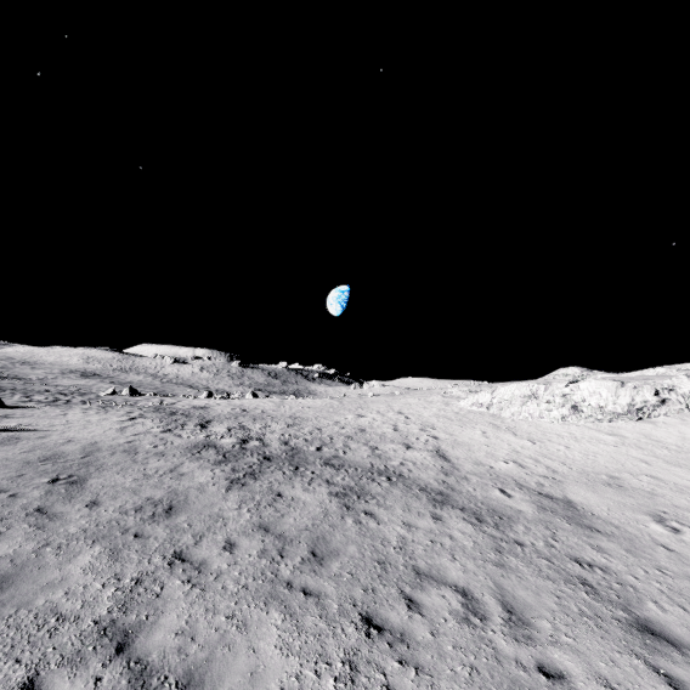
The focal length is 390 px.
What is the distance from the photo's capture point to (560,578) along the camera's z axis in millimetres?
8522

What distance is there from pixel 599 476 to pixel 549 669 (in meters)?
11.3

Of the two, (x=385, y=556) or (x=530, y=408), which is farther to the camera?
(x=530, y=408)

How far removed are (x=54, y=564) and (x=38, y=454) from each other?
810 cm

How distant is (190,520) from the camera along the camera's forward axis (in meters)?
9.74

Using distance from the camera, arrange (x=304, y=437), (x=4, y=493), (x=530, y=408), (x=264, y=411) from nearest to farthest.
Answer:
1. (x=4, y=493)
2. (x=304, y=437)
3. (x=530, y=408)
4. (x=264, y=411)

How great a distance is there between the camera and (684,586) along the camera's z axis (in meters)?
8.49

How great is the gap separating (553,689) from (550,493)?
29.0ft

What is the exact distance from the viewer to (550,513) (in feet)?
39.1

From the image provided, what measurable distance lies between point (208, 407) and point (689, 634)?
3263cm

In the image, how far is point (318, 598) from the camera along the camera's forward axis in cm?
717

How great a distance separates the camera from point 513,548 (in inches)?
382

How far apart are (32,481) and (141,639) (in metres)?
7.86

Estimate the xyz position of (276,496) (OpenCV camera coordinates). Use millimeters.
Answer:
(-2070, 4641, 11874)

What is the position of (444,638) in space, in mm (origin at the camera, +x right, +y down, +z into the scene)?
(1691, 5002, 6548)

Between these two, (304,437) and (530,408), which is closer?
(304,437)

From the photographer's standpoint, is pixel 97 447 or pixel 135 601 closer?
pixel 135 601

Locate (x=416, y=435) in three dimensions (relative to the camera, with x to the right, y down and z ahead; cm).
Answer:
(411, 526, 2217)

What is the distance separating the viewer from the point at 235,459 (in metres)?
15.4

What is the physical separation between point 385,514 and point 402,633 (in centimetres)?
468

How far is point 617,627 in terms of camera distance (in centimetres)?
712

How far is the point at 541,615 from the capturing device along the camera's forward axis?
730 centimetres

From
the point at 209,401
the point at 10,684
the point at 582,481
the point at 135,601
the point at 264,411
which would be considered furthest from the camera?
the point at 209,401
